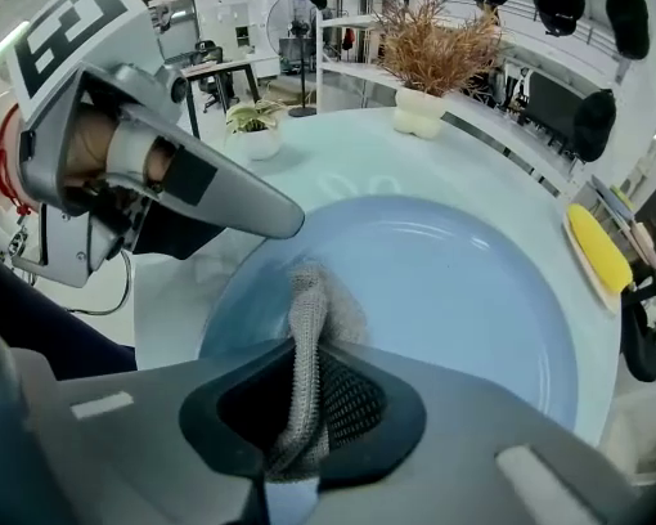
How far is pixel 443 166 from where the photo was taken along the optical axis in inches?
9.95

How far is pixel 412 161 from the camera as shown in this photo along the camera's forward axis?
0.25 metres

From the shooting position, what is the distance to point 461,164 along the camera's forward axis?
264 mm

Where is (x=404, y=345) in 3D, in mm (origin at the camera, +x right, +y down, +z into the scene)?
(52, 56, 124)

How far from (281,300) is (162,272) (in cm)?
11.3

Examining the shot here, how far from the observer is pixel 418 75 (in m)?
0.21

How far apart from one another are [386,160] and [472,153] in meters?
0.21

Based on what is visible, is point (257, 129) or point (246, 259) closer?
point (246, 259)

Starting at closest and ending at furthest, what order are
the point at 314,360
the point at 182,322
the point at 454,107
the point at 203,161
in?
the point at 203,161, the point at 314,360, the point at 182,322, the point at 454,107

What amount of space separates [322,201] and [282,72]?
4.43 m

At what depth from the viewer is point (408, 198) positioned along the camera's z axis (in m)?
0.15

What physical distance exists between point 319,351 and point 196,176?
0.334 feet

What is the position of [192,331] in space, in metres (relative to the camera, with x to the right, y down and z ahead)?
(-0.094, 0.051, 0.116)

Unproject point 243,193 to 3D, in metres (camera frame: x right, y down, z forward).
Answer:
(-0.038, -0.031, 0.080)

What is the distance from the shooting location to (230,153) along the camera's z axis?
0.795ft

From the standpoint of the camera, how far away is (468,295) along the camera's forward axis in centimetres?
14.2

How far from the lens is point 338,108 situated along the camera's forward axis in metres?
1.90

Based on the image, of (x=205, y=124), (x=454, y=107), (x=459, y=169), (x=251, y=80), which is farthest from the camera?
(x=205, y=124)

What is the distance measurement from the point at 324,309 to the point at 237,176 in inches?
3.43

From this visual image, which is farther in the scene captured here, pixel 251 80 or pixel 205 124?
pixel 205 124

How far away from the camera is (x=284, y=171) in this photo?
0.727 feet

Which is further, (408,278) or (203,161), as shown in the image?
(408,278)

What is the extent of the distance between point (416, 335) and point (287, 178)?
0.21m
